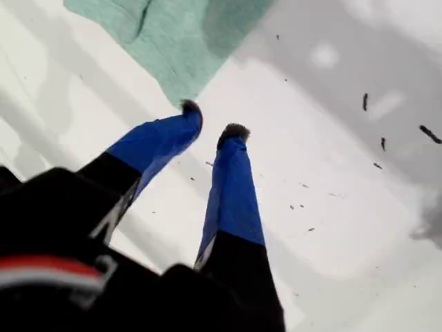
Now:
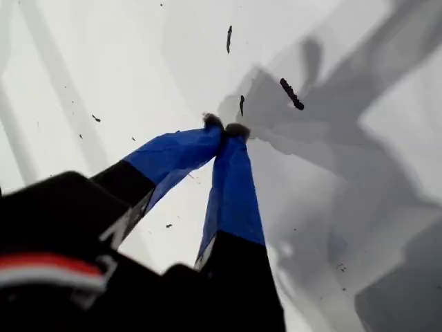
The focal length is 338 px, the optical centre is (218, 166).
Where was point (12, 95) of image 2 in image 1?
[93, 153]
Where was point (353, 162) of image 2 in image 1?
out of view
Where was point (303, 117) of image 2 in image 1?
out of view
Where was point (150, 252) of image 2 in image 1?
[298, 249]
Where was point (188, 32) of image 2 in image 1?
[339, 81]
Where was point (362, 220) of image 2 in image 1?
out of view
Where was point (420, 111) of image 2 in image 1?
out of view
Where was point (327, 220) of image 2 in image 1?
out of view
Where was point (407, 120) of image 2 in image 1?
out of view
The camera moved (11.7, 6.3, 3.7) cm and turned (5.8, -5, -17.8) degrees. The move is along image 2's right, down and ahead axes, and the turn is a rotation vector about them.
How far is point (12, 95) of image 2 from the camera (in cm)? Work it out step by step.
In image 1: (93, 153)
Lens distortion: small
With the camera's turn undone = (93, 153) rotated by (-5.8, 5, 17.8) degrees = (130, 155)
Disparity in x = 130 − 12 = 118 px
Pixels from centre = 130 − 218 = -88 px
Depth = (focal length × move right − pixels from centre × move ahead) / disparity = (338 × 11.7 − (-88) × 3.7) / 118 = (3954.6 − (-325.6)) / 118 = 4280.2 / 118 = 36.3 cm
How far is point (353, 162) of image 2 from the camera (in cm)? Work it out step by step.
In image 1: out of view, so can't triangulate
Depth ≈ 13.3 cm
